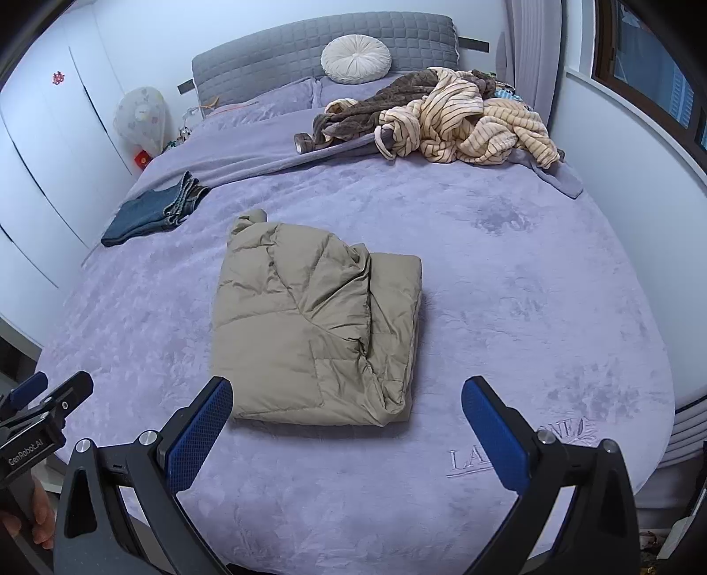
Is point x=148, y=165 nearer to the point the photo was taken from than point x=343, y=128? Return a boolean. Answer: false
Is point x=182, y=312 nearer to the point the photo was taken from than point x=392, y=341? Return a boolean. Answer: false
Is point x=317, y=226 nearer to the point the photo was taken from than point x=478, y=503? Return a boolean. Answer: false
Point x=317, y=226 and point x=148, y=165: distance? Answer: ~1208 mm
How much distance separates the camera from point x=474, y=185? Answer: ~576 mm
